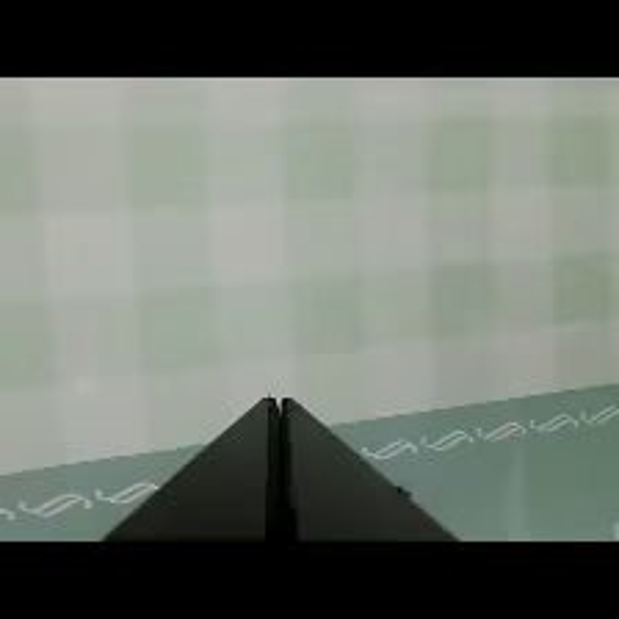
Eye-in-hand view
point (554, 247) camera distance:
37.3 cm.
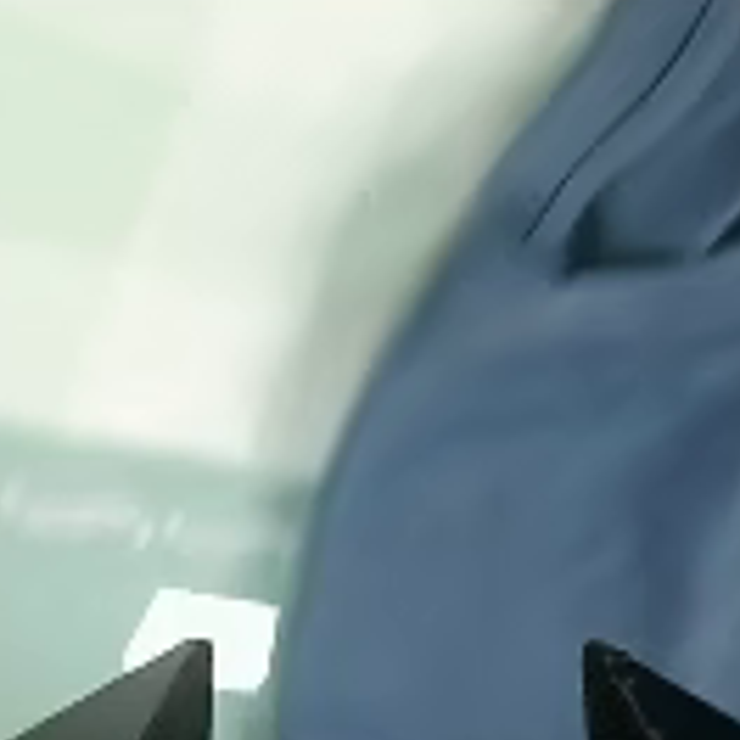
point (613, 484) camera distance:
33.1 cm.
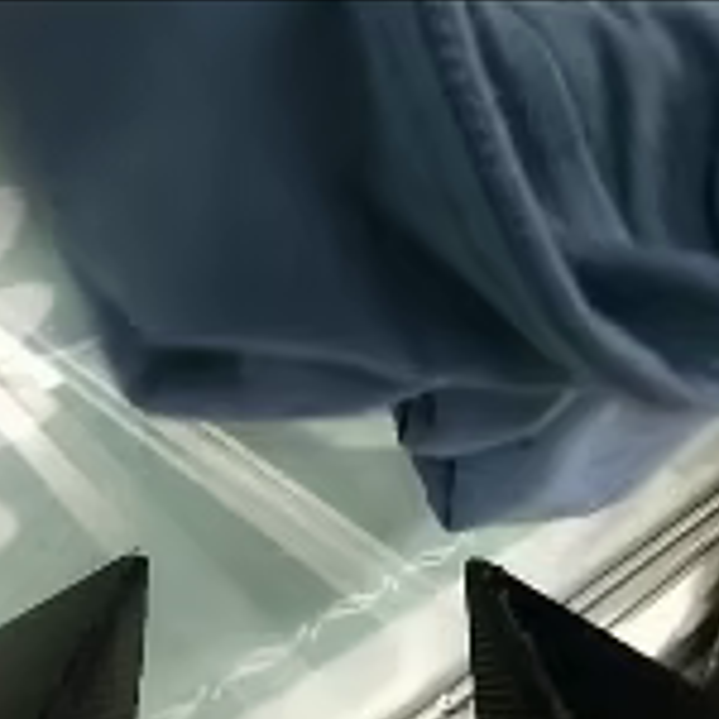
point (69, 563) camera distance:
23.4 cm.
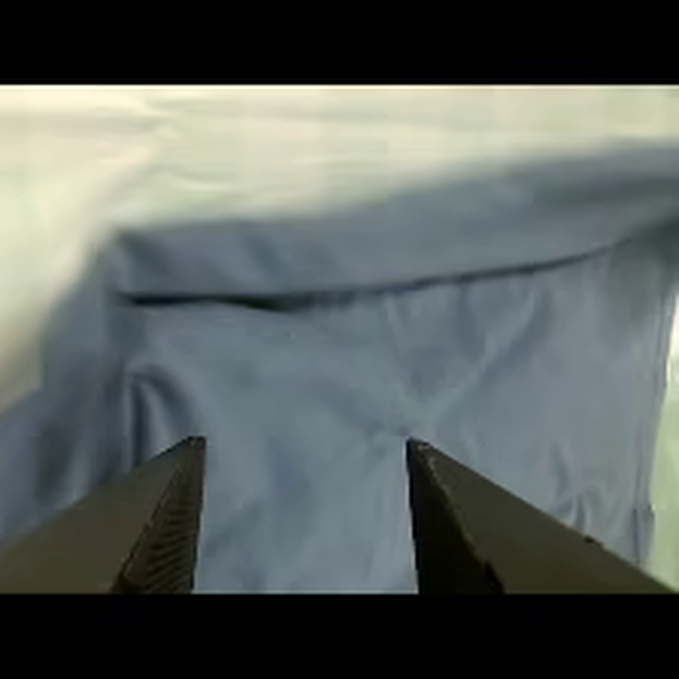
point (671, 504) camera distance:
57.4 cm.
